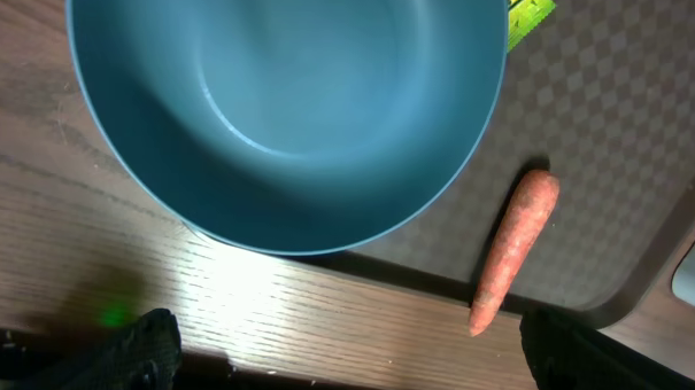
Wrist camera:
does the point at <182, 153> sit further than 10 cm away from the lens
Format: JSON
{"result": true}
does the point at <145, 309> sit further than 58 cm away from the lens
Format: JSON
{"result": false}
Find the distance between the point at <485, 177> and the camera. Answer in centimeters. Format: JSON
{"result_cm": 27.4}
